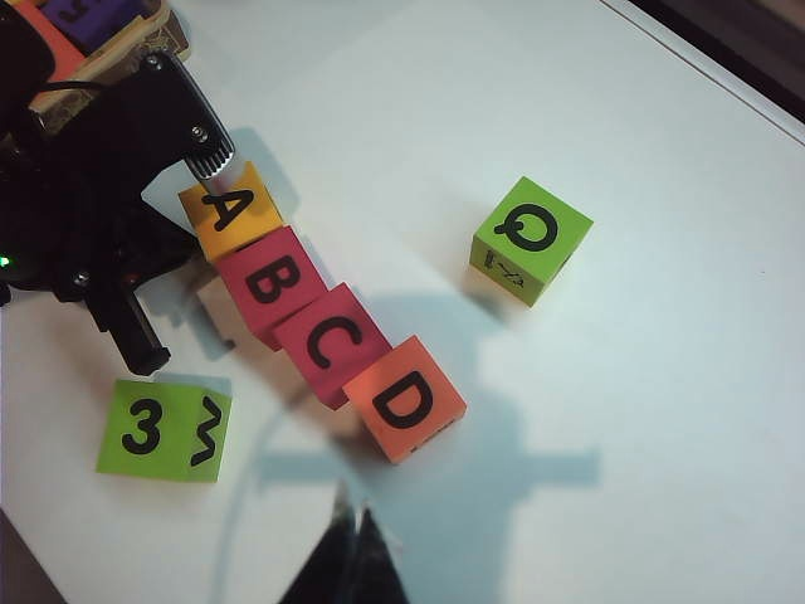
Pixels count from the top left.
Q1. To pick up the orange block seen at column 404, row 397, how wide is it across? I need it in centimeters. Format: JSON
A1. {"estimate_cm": 5.1}

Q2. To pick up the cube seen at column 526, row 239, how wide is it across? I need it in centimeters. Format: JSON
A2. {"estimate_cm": 5.1}

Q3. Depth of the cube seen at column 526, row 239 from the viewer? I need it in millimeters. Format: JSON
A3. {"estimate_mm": 339}

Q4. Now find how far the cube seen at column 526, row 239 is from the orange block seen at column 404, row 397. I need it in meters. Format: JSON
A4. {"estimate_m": 0.117}

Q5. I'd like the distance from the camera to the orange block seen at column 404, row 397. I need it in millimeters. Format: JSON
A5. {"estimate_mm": 315}

